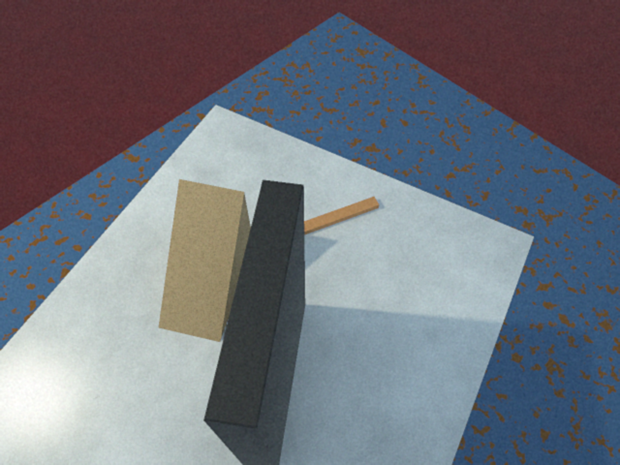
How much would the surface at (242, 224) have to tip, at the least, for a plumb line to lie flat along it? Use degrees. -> 2
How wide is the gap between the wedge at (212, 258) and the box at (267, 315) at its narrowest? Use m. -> 0.032
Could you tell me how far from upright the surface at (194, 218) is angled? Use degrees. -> 51
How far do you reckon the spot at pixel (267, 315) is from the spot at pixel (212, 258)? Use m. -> 0.154
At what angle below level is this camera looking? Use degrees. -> 59
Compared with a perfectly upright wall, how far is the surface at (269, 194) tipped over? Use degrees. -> 90
